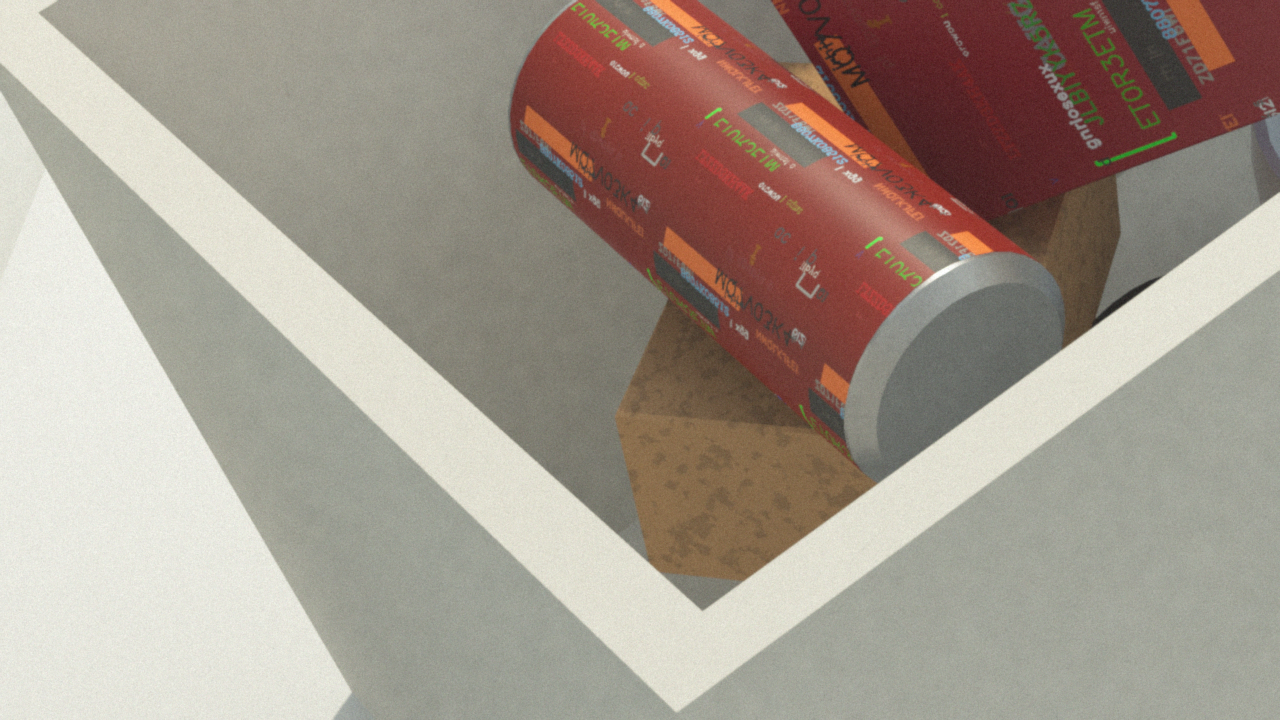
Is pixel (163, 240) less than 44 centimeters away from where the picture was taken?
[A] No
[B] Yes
[A]
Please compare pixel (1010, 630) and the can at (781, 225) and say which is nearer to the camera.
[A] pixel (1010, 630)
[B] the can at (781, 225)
[A]
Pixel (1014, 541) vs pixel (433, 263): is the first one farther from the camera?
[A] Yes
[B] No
[B]
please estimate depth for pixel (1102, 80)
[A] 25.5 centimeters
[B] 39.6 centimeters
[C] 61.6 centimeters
[C]
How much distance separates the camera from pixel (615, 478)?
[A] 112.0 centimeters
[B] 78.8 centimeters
[B]
